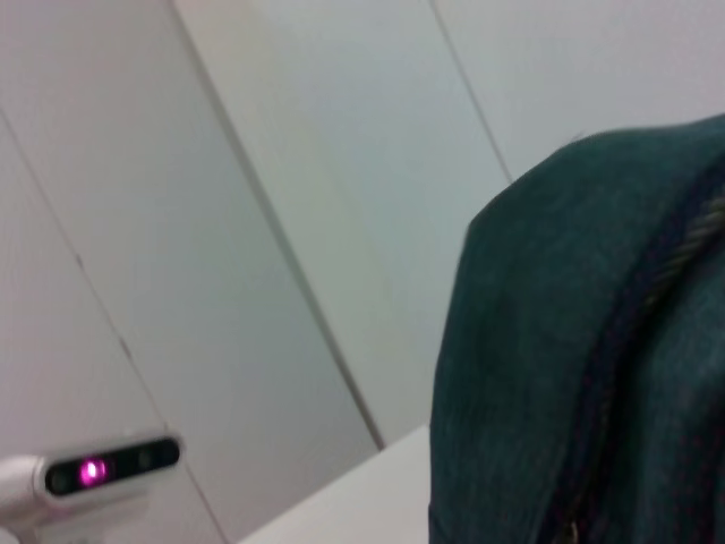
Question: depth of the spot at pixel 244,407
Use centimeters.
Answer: 146.5

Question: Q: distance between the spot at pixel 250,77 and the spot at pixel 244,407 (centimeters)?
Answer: 68.7

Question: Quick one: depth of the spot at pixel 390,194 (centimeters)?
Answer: 89.6

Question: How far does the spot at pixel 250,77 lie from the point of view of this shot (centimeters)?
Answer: 118.0

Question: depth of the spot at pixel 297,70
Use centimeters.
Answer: 98.8

